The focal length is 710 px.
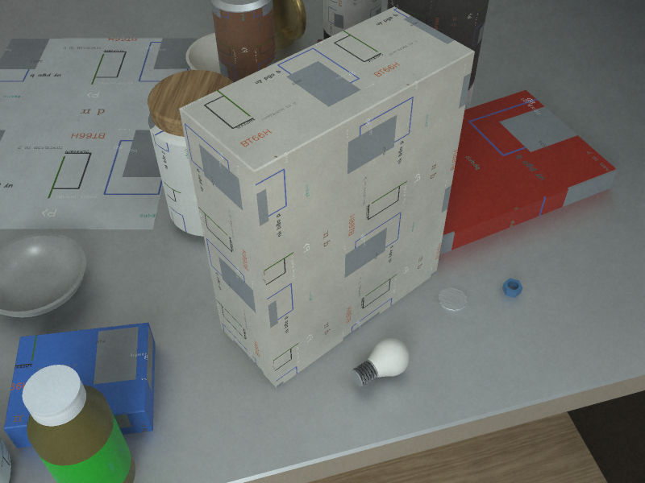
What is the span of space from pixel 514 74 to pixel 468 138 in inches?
5.97

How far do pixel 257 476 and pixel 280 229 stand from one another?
0.173 meters

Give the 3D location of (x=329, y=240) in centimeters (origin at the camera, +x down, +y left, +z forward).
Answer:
(-0.1, -0.4, 43.4)

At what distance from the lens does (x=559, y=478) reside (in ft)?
4.391

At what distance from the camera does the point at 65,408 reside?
1.225 feet

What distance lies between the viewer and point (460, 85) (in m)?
0.432

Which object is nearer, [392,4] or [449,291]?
[449,291]

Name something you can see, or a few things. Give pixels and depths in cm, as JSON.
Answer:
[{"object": "nut", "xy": [513, 284], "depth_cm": 56.1}, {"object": "bulb", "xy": [382, 361], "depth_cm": 49.1}, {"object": "coin", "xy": [452, 299], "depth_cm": 55.2}]

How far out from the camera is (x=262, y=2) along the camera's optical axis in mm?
603

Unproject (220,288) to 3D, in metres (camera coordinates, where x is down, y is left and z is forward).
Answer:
(0.032, 0.070, 0.489)

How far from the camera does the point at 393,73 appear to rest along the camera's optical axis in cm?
40.5

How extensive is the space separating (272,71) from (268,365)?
20.0 centimetres

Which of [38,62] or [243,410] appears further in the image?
[38,62]

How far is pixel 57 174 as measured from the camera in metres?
0.655

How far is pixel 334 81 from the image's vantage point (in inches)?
15.75

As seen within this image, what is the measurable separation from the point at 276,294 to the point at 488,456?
1072 mm

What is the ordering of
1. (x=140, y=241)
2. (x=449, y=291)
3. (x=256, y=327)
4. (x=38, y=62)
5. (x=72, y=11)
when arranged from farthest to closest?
(x=72, y=11), (x=38, y=62), (x=140, y=241), (x=449, y=291), (x=256, y=327)

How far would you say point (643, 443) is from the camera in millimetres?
1187
